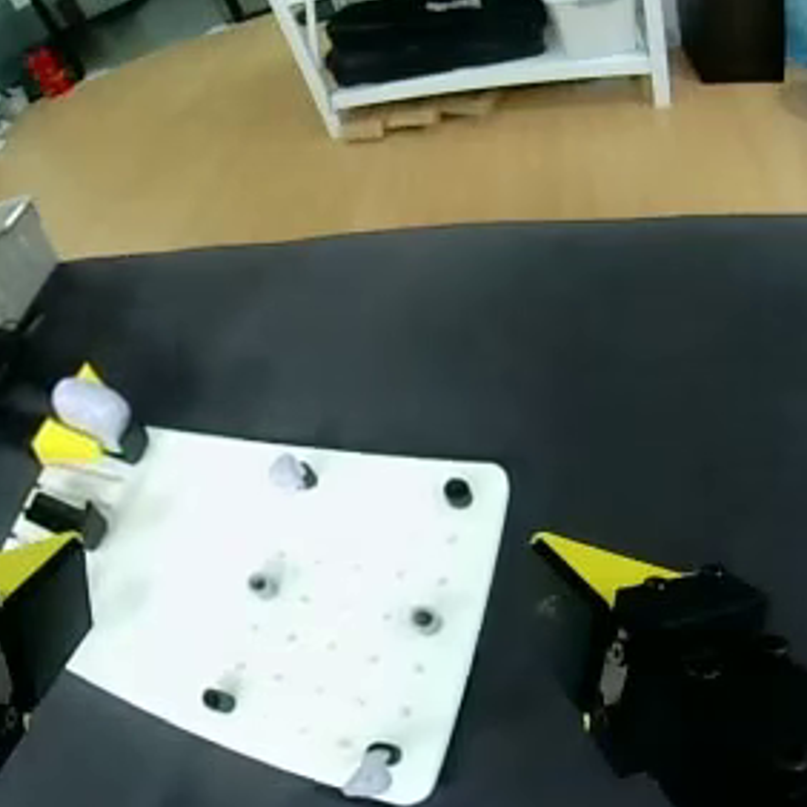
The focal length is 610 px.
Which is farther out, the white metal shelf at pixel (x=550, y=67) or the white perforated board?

I'd go with the white metal shelf.

